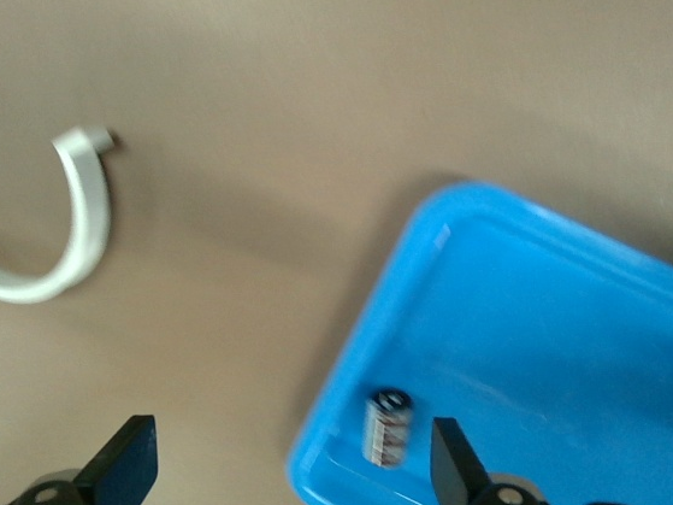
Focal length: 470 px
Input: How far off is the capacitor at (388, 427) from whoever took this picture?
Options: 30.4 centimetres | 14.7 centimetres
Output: 30.4 centimetres
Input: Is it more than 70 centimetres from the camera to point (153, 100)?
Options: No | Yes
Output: No
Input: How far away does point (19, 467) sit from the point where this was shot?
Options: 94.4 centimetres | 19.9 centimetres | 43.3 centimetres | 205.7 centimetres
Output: 43.3 centimetres
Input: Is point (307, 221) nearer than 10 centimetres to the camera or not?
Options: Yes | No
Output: No
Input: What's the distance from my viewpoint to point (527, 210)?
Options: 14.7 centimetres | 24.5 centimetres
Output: 24.5 centimetres
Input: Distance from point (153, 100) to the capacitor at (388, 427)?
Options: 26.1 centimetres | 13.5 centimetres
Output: 26.1 centimetres
